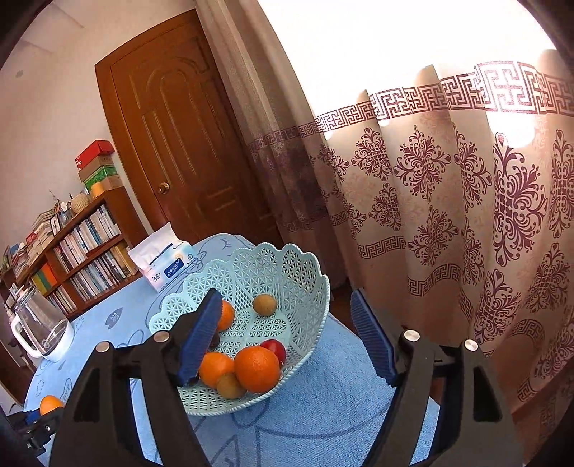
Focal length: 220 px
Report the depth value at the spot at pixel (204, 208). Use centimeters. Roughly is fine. The spot at pixel (204, 208) sits about 131cm away.
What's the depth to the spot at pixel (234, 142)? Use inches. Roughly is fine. I'd say 48in.
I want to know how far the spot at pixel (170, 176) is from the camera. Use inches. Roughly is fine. About 47in from the camera.
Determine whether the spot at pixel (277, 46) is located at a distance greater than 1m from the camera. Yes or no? No
